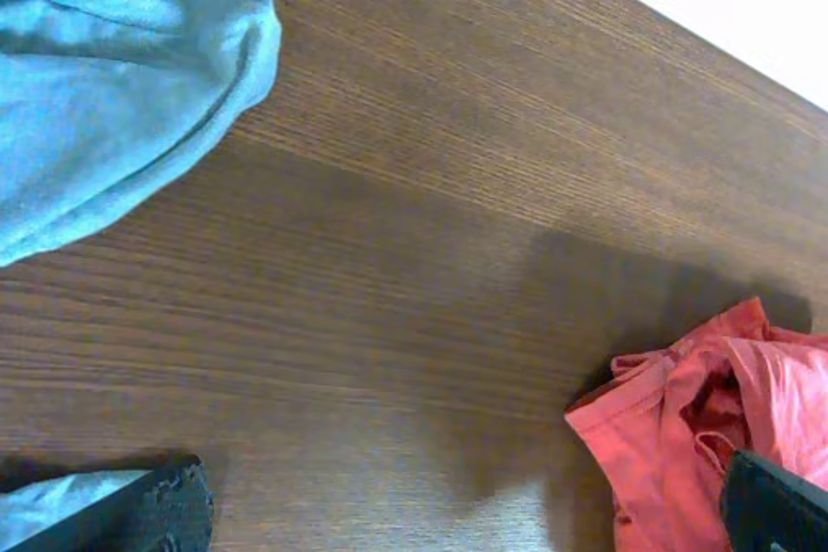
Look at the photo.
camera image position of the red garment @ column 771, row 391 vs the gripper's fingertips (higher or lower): higher
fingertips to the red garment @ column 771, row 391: 210 millimetres
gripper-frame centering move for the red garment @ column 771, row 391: right by 143 millimetres; down by 78 millimetres
